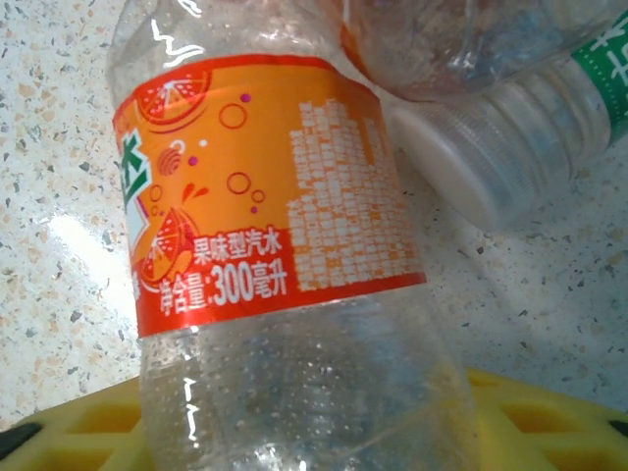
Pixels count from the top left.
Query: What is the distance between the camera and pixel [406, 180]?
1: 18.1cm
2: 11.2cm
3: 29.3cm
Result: 2
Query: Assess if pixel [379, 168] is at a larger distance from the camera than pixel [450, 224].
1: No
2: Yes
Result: 1
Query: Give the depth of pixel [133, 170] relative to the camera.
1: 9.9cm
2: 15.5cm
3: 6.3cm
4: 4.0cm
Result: 3
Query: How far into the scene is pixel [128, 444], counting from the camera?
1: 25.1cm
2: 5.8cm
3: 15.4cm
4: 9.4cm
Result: 2
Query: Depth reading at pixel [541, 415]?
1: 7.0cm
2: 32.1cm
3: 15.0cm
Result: 1
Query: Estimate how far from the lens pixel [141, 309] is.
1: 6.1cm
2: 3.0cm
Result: 1
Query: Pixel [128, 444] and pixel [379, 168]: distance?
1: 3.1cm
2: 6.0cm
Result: 2
